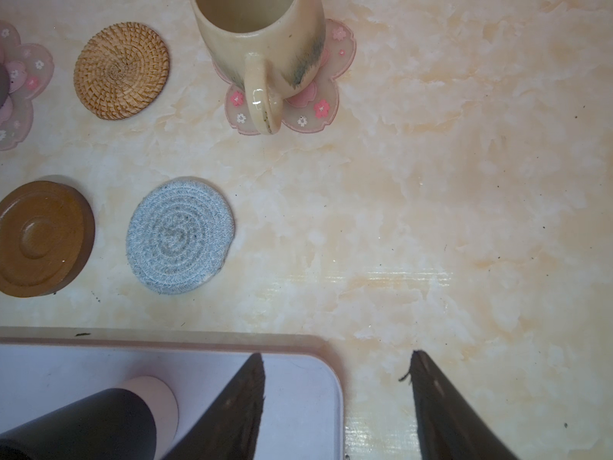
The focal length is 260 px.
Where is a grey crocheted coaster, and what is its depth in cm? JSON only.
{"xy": [180, 234], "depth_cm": 25.1}
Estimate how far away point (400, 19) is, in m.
0.273
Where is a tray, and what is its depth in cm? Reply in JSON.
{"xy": [45, 378], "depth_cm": 24.6}
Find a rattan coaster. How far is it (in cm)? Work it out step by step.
Position in the image: (120, 70)
Endpoints: (85, 106), (157, 34)
Span in the image = √((157 − 85)² + (106 − 34)²) = 102 px
Real span ≈ 10.8 cm
Depth = focal length × real span / span in the image = 260 × 10.8 / 102 = 27.5 cm
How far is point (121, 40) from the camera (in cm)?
28.7
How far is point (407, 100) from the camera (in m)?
0.260
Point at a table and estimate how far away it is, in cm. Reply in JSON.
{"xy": [523, 198], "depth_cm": 23.9}
